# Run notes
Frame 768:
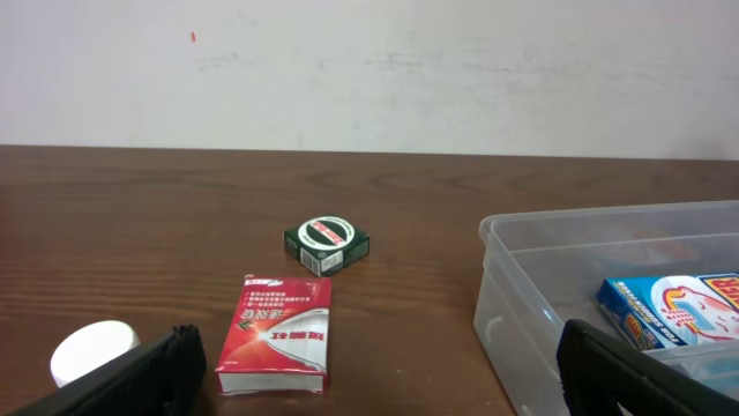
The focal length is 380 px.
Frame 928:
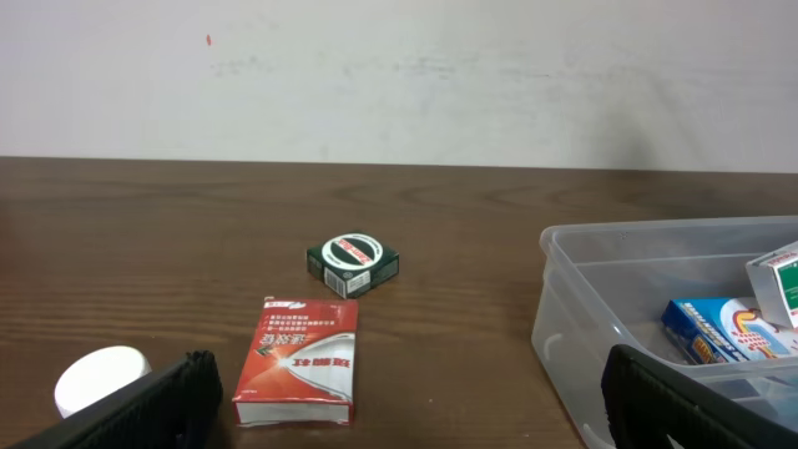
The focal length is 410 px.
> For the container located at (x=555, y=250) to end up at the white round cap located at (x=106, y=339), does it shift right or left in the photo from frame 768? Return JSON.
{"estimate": "left"}
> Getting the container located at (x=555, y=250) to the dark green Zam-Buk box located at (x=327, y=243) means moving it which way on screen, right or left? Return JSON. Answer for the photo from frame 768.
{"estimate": "left"}
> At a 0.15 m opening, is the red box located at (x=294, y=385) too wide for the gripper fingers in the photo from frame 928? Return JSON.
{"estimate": false}
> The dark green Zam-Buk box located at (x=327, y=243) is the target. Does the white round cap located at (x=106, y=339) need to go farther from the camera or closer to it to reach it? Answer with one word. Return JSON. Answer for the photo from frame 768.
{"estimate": "farther"}
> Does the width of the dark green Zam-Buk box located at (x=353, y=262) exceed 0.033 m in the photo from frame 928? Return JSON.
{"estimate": true}
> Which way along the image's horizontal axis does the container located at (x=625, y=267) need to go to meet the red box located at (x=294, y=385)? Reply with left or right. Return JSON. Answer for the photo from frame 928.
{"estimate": "left"}
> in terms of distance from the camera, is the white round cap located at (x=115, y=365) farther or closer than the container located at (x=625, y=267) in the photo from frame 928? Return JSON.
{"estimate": "closer"}
